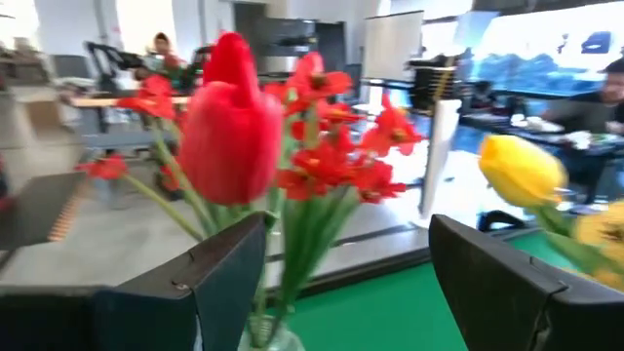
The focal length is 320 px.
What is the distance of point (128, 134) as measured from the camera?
2809 mm

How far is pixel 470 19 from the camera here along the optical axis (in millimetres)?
3134

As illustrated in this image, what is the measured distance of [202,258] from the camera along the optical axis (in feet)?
0.243

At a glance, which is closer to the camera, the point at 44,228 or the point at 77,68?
the point at 44,228

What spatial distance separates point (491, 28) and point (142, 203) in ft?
12.351

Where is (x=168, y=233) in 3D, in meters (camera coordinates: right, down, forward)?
(-1.091, 0.409, 2.334)

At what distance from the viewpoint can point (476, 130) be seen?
221.4cm

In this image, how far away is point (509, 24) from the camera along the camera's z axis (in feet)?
9.990

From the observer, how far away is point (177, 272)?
67mm

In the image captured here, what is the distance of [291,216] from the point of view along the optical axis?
232 millimetres

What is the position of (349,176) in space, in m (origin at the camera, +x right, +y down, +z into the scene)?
(0.021, -0.001, 0.197)

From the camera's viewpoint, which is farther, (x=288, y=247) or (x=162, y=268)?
(x=288, y=247)

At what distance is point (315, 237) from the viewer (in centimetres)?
23.4

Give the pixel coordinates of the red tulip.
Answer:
[226,132]

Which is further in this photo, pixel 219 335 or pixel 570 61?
pixel 570 61

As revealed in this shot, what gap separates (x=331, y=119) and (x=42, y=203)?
339.7cm

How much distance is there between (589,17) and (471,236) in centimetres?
358.4

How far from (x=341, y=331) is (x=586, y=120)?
2325mm
